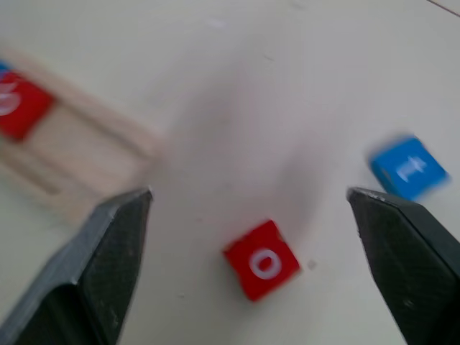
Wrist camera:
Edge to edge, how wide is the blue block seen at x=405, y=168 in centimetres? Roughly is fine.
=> 3 centimetres.
